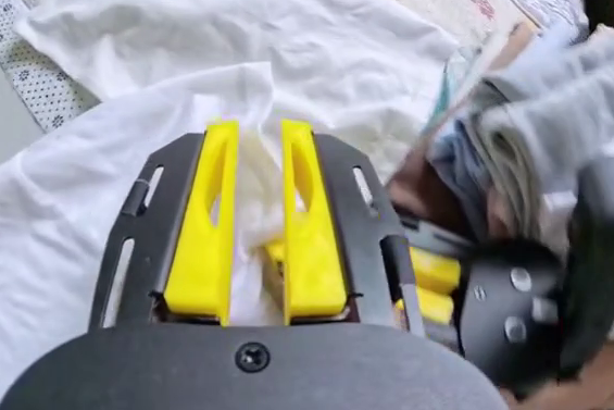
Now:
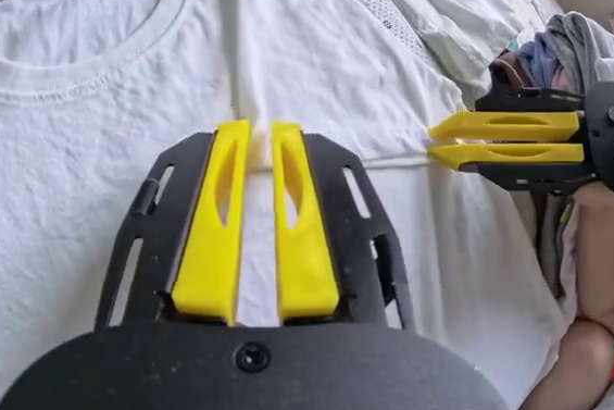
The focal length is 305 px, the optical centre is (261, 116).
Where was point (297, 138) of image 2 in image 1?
moved
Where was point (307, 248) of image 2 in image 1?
moved
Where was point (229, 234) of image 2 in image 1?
moved
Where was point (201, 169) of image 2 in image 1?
moved
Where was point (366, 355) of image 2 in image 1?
on the gripper
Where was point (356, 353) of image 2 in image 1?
on the gripper
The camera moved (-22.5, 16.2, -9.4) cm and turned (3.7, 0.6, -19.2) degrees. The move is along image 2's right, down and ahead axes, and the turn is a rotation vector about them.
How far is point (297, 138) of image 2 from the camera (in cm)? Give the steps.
Match in image 1: it moved, so can't triangulate
Depth by eye ≈ 11.0 cm
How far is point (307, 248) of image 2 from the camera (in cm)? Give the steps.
Match in image 1: it moved, so can't triangulate
Depth by eye ≈ 7.2 cm
